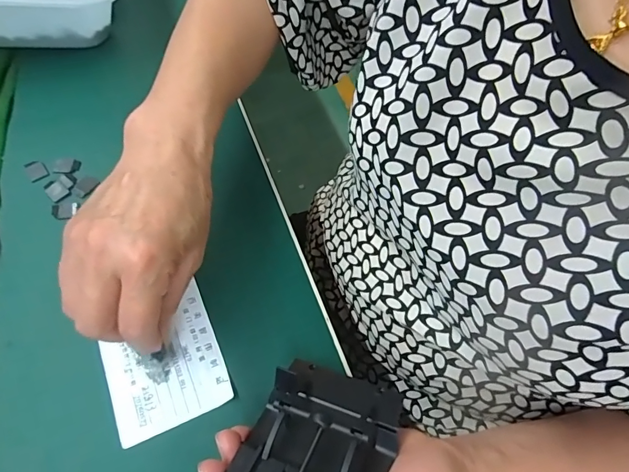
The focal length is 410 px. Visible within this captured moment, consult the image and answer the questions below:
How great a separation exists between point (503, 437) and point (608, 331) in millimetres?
114

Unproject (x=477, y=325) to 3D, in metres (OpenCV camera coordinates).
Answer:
(0.085, 0.046, 0.215)

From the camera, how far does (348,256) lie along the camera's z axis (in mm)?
333

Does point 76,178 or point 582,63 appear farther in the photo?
point 76,178

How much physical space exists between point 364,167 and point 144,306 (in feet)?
0.483

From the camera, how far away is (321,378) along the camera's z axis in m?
0.256

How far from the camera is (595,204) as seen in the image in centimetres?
17.5

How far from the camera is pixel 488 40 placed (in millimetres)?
192

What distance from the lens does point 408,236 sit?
0.788 feet

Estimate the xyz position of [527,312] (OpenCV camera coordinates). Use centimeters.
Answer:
(9.7, 3.5, 18.9)

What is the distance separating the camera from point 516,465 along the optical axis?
222mm

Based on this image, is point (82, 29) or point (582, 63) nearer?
point (582, 63)

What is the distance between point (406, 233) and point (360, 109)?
7.8 centimetres

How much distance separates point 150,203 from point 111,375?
0.399 feet

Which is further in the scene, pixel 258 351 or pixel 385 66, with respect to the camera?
pixel 258 351

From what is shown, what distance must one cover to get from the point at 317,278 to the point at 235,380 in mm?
155

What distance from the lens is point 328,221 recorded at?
369 mm

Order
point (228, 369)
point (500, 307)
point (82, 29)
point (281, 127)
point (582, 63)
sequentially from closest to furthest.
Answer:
1. point (582, 63)
2. point (500, 307)
3. point (228, 369)
4. point (82, 29)
5. point (281, 127)

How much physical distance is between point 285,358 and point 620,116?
0.730ft

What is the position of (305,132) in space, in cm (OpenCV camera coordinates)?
(-2.8, -31.4, 126.3)

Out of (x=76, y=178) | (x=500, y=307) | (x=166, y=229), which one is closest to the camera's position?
(x=500, y=307)

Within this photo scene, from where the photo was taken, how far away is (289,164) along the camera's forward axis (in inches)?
49.99

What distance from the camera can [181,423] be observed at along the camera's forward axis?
0.253 m
